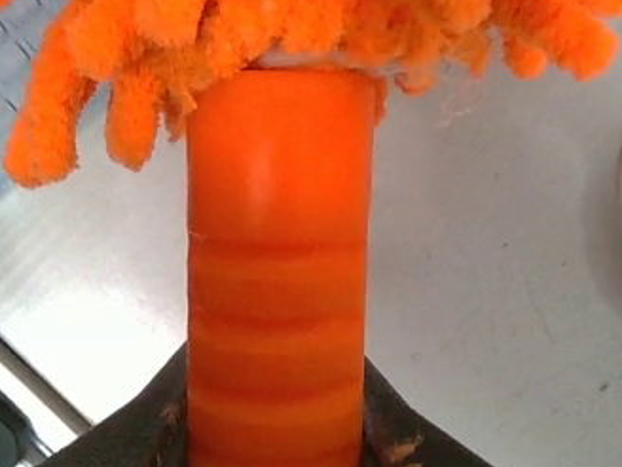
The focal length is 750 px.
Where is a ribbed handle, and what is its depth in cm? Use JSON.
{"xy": [277, 139], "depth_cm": 8.6}
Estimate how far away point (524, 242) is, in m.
0.241
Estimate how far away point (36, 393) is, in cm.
23.8
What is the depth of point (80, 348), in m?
0.238
